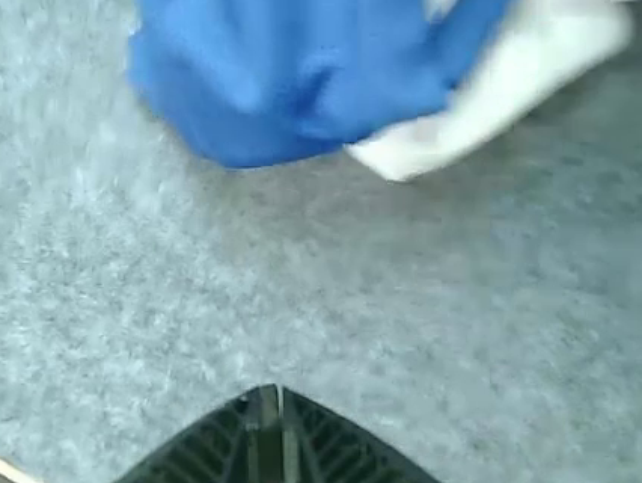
distance between the spot at pixel 617,29 and the white shirt @ 517,61 - 30 millimeters
depth at the white shirt @ 517,61 - 184 millimeters
measured depth of the spot at pixel 380,80 - 171 millimeters
the spot at pixel 323,144 depth value - 182 millimeters
distance camera to the spot at pixel 415,11 - 165 millimeters
depth diff the spot at pixel 599,230 - the spot at pixel 255,399 - 83 millimeters
depth at the spot at pixel 573,71 - 190 millimeters
